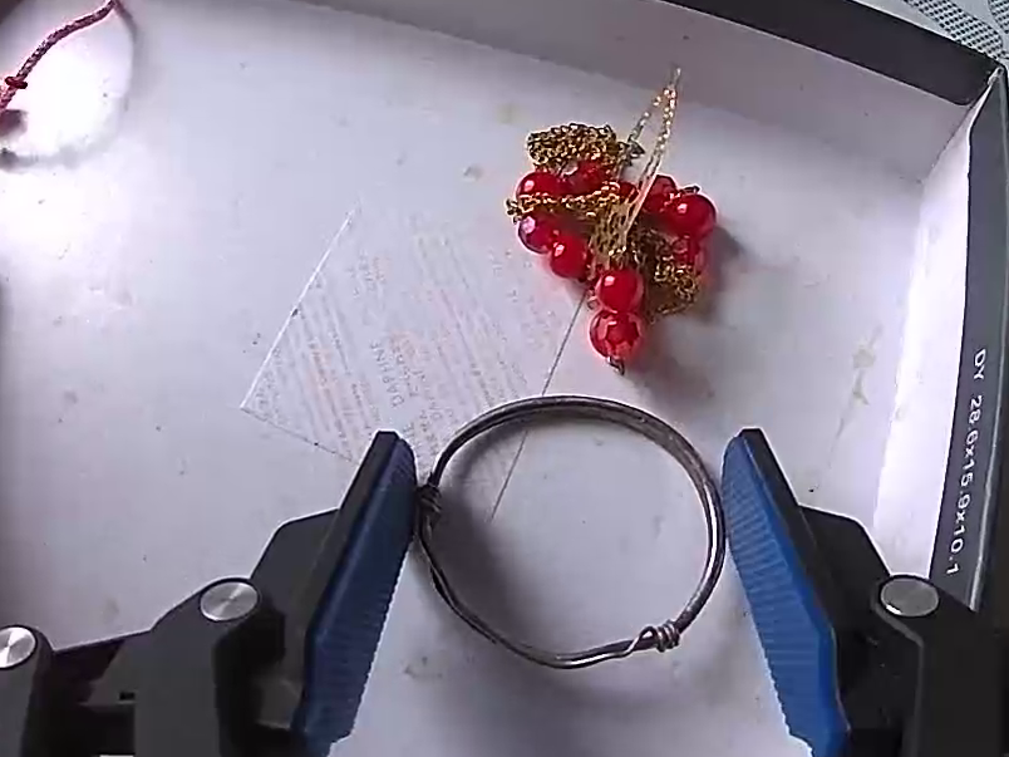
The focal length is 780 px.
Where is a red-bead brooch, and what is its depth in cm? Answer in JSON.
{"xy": [610, 232], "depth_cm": 13.6}
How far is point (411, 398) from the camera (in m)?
0.134
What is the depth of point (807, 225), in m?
0.155
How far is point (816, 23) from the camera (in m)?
0.142
